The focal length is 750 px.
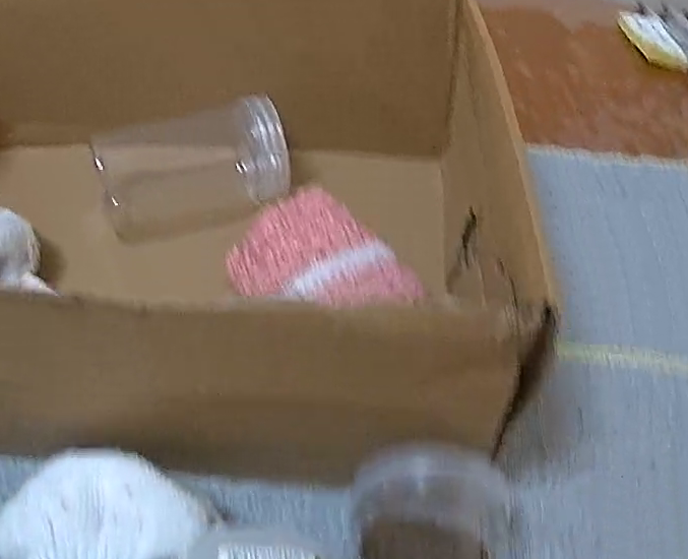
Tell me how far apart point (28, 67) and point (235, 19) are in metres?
0.12

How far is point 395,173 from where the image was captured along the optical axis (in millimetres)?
409

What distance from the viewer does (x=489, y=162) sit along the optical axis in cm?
29.1

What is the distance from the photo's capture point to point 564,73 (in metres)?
0.52

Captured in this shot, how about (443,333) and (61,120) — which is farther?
(61,120)

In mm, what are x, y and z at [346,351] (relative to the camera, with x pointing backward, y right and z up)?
(-205, 1, -19)

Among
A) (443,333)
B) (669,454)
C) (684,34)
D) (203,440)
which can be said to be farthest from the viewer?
(684,34)

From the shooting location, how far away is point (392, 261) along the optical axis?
314mm

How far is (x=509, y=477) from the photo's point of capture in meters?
0.28

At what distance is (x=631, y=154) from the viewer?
1.482ft

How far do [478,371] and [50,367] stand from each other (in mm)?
127

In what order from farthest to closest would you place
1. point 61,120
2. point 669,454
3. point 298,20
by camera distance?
point 61,120, point 298,20, point 669,454

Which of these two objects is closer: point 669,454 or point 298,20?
point 669,454

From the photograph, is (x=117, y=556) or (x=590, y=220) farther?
(x=590, y=220)

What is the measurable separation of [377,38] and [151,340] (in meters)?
0.23

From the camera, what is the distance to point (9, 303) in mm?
195

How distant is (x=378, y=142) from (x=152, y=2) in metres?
0.14

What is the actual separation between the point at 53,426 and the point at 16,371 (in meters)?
0.03

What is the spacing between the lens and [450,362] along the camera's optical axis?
0.21m

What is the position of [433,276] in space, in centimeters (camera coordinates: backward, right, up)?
(-35.5, 4.2, 0.2)

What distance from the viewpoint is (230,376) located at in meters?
0.21

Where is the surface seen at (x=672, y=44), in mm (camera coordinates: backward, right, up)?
(-564, 271, 203)

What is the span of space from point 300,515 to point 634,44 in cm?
49.8
